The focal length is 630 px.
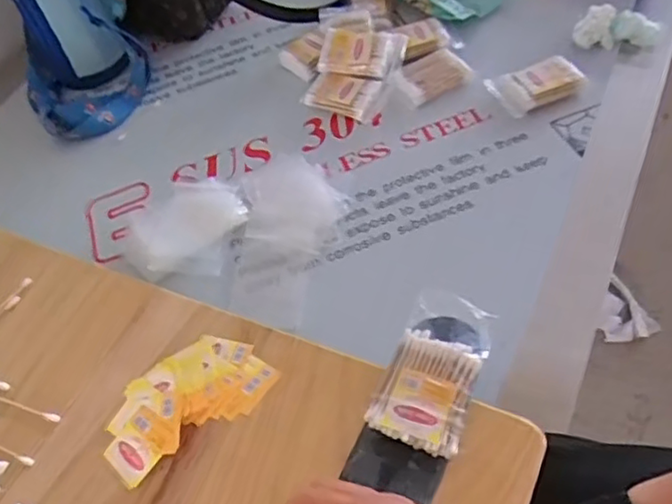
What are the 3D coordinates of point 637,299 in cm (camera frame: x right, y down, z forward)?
(48.7, 7.7, 102.7)

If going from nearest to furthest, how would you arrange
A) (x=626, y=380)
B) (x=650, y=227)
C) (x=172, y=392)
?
(x=172, y=392), (x=626, y=380), (x=650, y=227)

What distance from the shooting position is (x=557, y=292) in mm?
548

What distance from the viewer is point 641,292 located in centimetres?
103.5

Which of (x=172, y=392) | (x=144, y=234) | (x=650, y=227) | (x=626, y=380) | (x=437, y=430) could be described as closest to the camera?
(x=437, y=430)

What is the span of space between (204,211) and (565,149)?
36.3 cm

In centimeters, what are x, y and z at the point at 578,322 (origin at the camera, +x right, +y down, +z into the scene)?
(20.5, 6.0, 53.8)

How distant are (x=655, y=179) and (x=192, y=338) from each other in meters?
0.94

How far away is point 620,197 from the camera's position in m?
0.60

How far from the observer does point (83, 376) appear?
48.4cm

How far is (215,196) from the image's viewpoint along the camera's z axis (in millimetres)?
634

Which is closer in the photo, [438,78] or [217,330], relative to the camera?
[217,330]

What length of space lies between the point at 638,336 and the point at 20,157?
919 mm

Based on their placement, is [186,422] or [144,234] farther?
[144,234]

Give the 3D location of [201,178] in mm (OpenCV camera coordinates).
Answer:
(-143, -78, 671)

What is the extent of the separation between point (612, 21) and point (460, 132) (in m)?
0.22

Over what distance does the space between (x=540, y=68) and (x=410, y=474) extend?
18.19 inches

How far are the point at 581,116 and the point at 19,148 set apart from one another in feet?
2.04

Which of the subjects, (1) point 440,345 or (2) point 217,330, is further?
(2) point 217,330

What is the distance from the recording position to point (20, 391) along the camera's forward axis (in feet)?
1.57

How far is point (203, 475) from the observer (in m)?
0.42

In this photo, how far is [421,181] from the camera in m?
0.63

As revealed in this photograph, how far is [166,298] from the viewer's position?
0.51m
